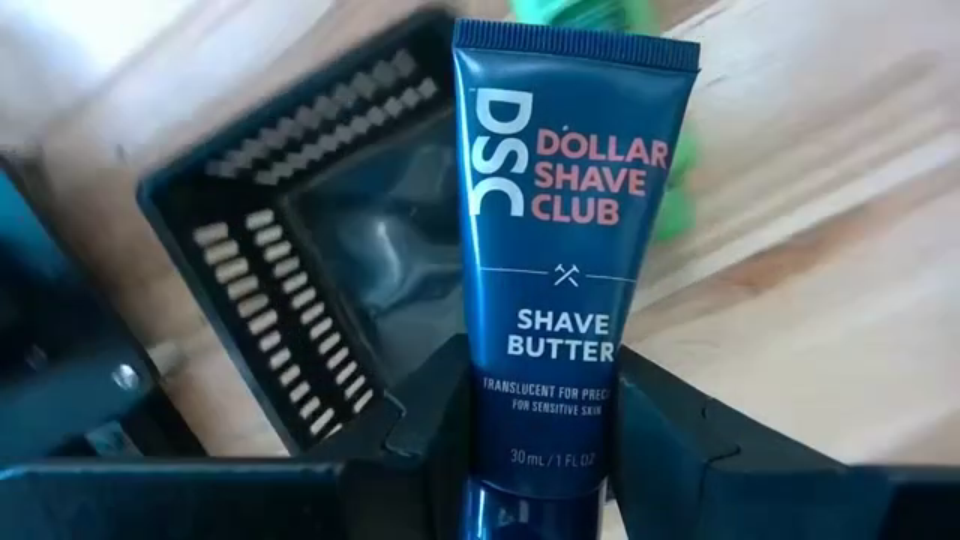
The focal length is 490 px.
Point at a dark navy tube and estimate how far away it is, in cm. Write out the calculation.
Location: (572, 95)
Edges: (535, 496), (577, 30)
Size in the image = √((577 - 535)² + (496 - 30)²) = 468 px
Actual size ≈ 8.0 cm
Depth = focal length × actual size / size in the image = 490 × 8.0 / 468 = 8.4 cm
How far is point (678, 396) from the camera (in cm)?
7.2
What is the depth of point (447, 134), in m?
0.185
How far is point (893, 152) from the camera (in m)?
0.173
